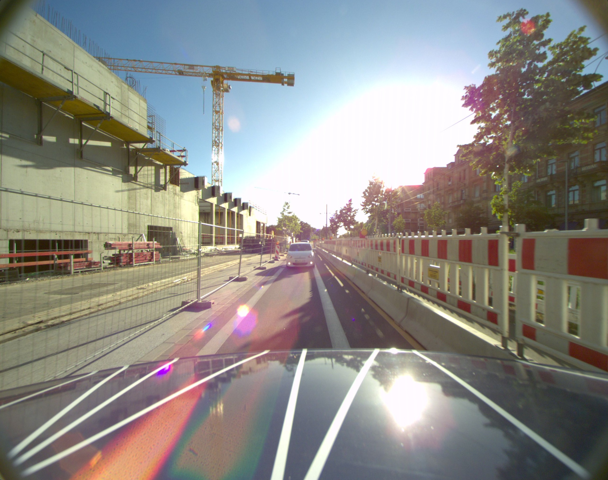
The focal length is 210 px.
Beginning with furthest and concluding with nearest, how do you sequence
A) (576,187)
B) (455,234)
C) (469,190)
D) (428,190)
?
(428,190) > (455,234) > (469,190) > (576,187)

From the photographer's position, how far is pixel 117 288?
664 cm

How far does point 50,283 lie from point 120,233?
6111mm

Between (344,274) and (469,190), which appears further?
(469,190)

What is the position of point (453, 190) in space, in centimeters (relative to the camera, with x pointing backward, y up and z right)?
(-4368, 1062, 3023)

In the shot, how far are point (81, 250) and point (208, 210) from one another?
25.7 m

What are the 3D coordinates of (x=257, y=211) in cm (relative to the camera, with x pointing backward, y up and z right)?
(-4268, 616, -957)

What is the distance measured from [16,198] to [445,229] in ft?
186

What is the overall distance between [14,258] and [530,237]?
151 ft

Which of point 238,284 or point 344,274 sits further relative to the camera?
point 344,274

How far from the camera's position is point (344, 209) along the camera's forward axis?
82.2 feet

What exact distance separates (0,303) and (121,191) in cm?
999

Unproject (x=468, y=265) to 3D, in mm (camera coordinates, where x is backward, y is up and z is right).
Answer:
(-2287, -251, 1750)

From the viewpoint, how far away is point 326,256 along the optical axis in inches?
738

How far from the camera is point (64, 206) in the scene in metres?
10.3

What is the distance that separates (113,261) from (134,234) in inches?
156

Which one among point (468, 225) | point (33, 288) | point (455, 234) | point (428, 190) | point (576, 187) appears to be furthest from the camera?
point (428, 190)

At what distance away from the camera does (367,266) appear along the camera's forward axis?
20.6 ft

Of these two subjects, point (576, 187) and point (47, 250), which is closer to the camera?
point (47, 250)

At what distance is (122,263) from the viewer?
1084 cm

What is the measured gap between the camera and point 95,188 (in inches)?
458

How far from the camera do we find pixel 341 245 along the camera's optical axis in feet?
35.8

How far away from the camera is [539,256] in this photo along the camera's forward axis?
13119 mm
